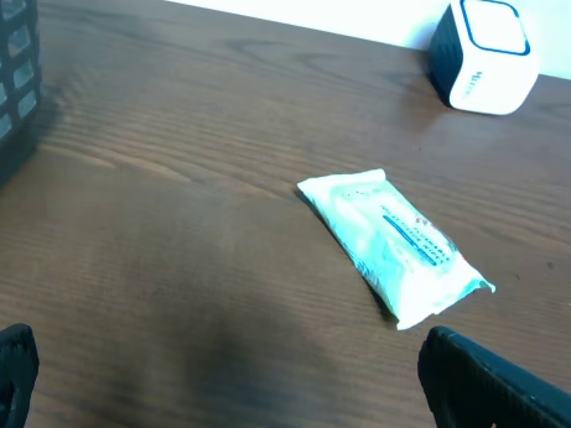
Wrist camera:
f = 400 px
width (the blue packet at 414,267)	5.8 cm
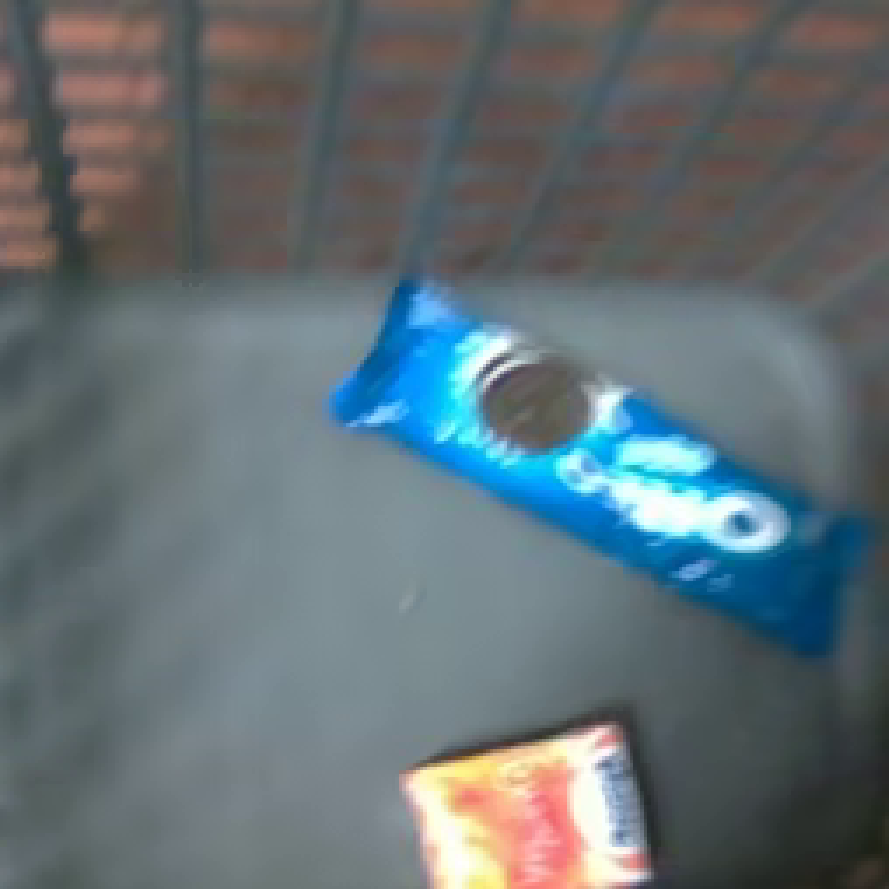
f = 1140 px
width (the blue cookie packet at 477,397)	5.6 cm
